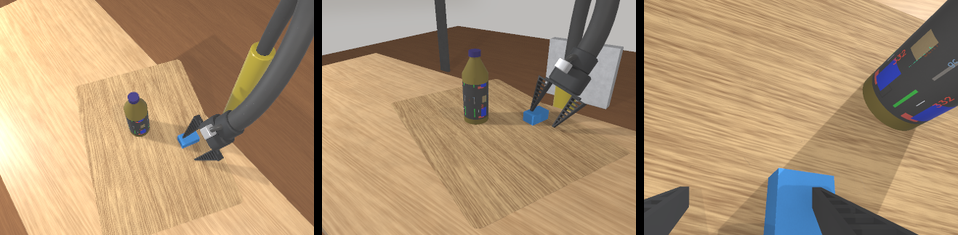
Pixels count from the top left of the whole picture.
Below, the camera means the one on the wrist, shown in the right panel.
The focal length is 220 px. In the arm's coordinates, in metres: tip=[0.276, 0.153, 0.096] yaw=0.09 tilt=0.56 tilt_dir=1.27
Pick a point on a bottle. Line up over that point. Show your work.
Bottle: pixel (938, 63)
Where the gripper would land: (745, 201)
Offset right in the image ≈ 0.115 m
Offset up in the image ≈ 0.081 m
Image right, in the arm's axes = (cos(yaw), sin(yaw)) = (cos(0.09), sin(0.09)) = (0.996, 0.090)
Image up, in the arm's axes = (-sin(yaw), cos(yaw)) = (-0.090, 0.996)
Move = offset right × image right + offset up × image up = 0.115 × (0.996, 0.090) + 0.081 × (-0.090, 0.996) = (0.107, 0.091) m
New position = tip + move = (0.276, 0.153) + (0.107, 0.091) = (0.383, 0.244) m
Distance to move = √(0.107² + 0.091²) = 0.140 m
Already lined up (within 0.02 m)? 0.140 ≥ 0.02, so no
